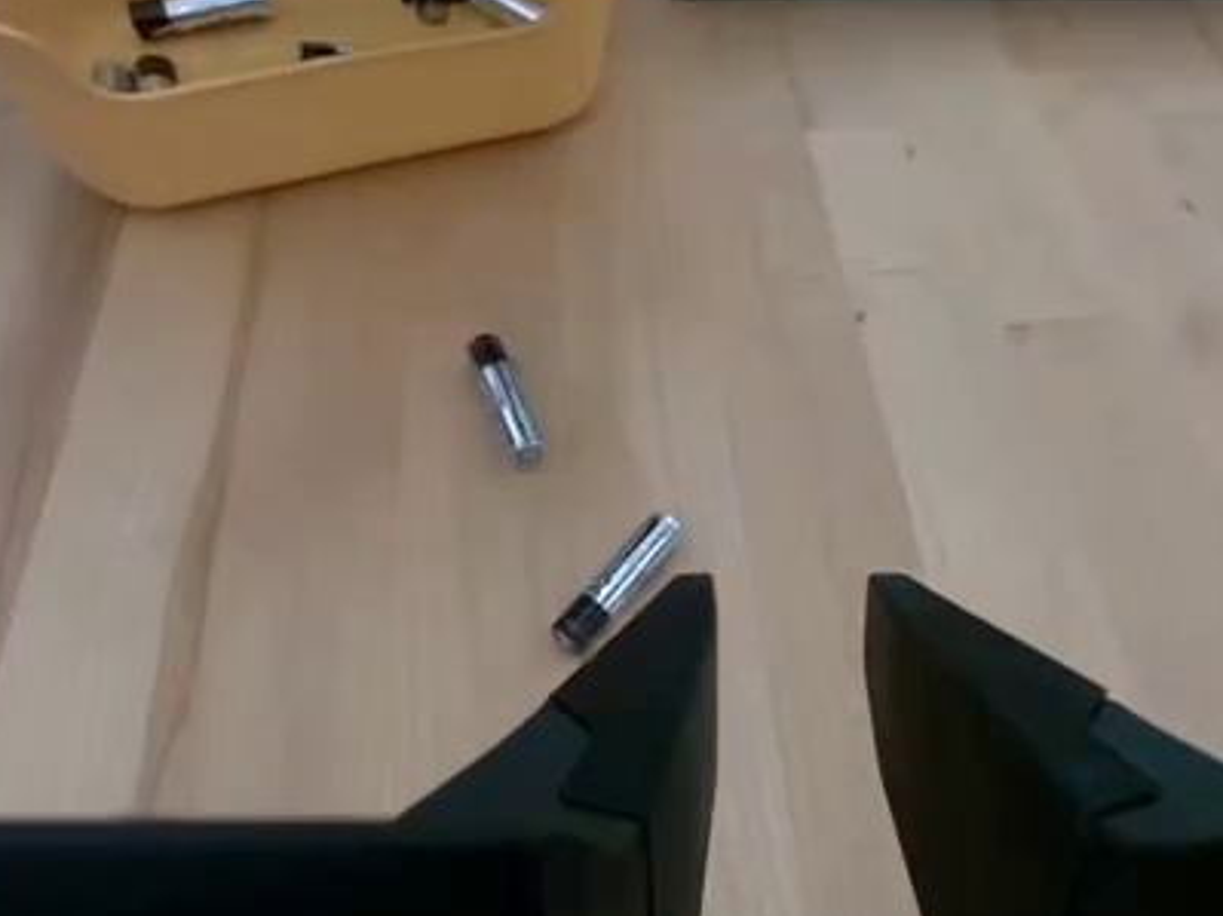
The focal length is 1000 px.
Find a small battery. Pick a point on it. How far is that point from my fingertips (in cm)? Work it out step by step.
Where the fingertips would meet: pixel (799, 608), depth ≈ 10.9 cm
Small battery: pixel (639, 565), depth ≈ 25.9 cm
Ahead = object depth − fingertip depth = 25.9 − 10.9 = 15.0 cm
Right of the fingertips ≈ -2.7 cm
Down from the fingertips ≈ 1.4 cm
Straight-line distance = √(ahead² + right² + down²) = √(15.0² + (-2.7)² + 1.4²) = 15.3 cm
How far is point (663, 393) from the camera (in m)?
0.30
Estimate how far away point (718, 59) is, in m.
0.39
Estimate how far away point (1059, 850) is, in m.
0.06
